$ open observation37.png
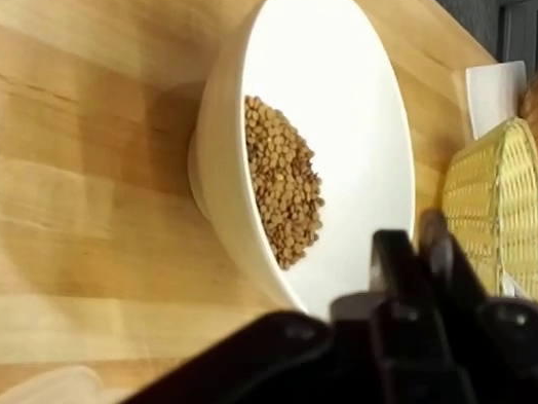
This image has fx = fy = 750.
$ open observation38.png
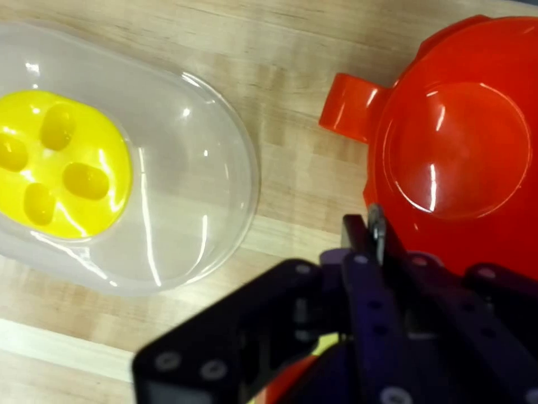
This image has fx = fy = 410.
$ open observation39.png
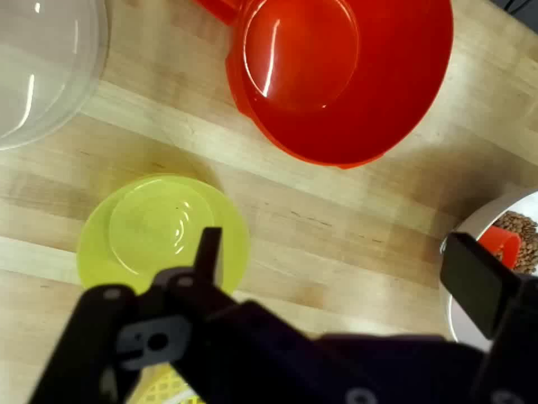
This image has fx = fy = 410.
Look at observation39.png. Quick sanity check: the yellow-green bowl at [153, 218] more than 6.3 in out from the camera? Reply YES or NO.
YES
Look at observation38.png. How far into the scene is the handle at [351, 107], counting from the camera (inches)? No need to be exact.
8
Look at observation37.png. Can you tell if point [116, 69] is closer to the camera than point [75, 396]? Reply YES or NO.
NO
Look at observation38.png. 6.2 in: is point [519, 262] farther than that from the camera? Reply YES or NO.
YES
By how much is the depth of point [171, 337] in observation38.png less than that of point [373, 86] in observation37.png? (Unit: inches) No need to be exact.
13
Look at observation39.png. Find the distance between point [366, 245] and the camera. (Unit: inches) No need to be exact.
15
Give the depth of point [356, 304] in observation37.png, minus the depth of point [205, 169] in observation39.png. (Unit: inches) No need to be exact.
-7
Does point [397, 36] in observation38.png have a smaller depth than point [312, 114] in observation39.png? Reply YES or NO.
YES
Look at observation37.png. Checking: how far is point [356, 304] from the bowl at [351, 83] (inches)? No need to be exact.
12
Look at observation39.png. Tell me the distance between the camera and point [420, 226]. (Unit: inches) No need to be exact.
16
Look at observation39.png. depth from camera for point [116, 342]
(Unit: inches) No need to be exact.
4
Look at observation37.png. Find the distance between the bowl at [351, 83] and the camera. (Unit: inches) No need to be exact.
17
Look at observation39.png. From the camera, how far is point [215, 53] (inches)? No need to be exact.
12
